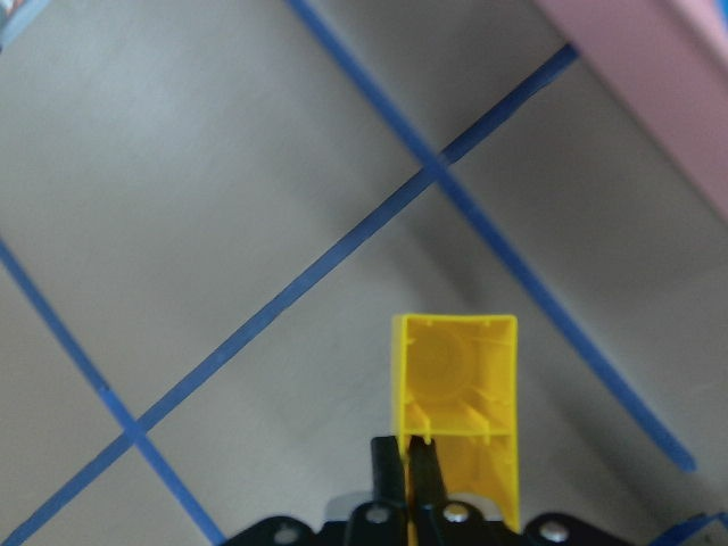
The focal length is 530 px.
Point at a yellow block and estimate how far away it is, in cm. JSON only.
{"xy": [453, 363], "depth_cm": 21.9}
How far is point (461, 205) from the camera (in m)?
0.298
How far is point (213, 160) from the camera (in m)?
0.318
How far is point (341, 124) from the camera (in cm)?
30.6
